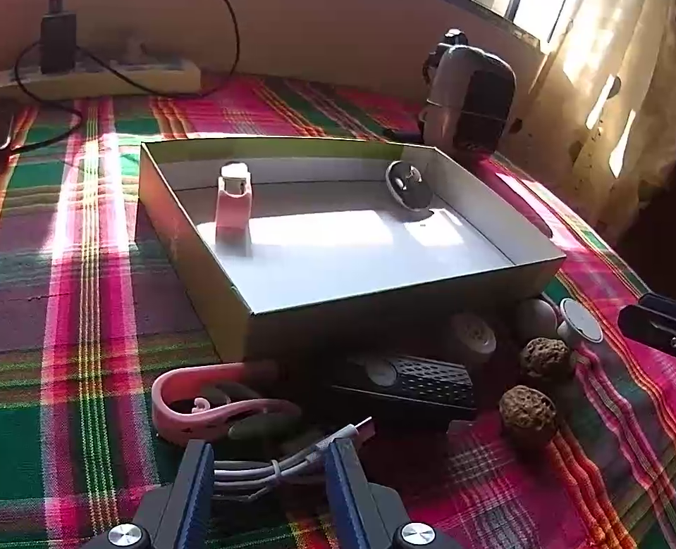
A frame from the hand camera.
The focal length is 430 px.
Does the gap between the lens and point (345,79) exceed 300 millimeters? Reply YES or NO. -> YES
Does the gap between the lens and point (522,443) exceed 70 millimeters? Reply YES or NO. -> YES
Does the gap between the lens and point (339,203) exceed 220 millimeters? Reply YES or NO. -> YES
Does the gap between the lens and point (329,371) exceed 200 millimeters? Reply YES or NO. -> NO
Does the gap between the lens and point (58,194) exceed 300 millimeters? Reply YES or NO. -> NO
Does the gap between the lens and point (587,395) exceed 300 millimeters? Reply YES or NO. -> NO
